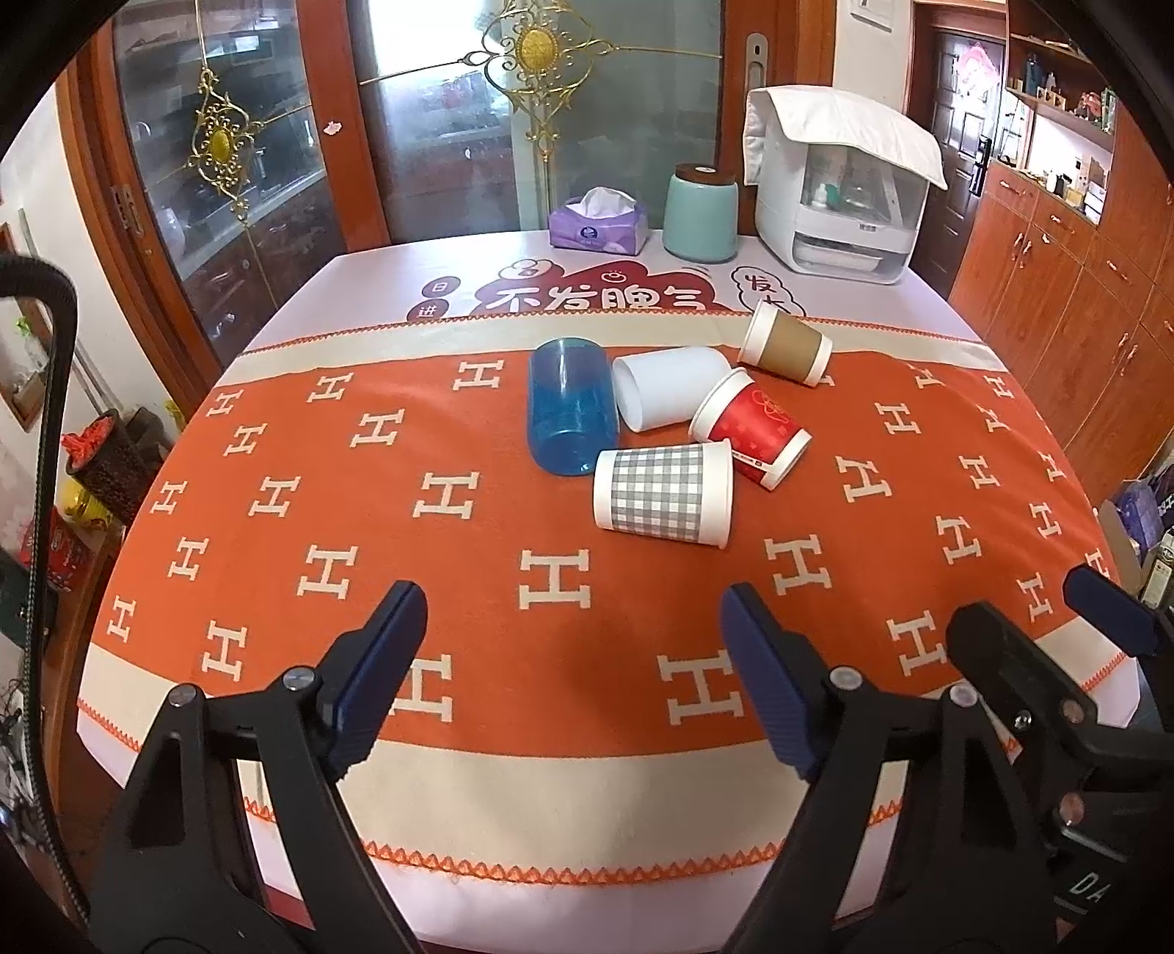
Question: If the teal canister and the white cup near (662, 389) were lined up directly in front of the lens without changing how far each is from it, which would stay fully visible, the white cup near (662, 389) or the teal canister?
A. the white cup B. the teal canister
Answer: A. the white cup

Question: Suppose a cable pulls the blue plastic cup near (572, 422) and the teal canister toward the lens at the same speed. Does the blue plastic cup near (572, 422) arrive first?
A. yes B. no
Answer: A. yes

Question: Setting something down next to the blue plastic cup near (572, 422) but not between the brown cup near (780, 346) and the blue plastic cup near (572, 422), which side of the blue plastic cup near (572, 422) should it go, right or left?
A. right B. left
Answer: B. left

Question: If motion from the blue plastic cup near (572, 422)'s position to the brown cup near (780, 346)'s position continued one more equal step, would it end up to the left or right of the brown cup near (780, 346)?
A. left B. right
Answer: B. right

